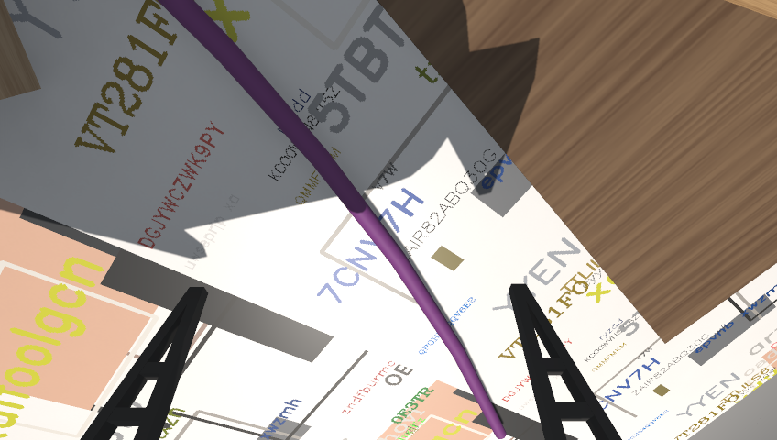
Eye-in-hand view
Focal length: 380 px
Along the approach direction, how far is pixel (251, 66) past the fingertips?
1.4 inches
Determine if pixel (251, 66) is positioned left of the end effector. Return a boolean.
true
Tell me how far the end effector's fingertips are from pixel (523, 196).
3.0 inches
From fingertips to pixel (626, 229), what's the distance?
5.0 inches
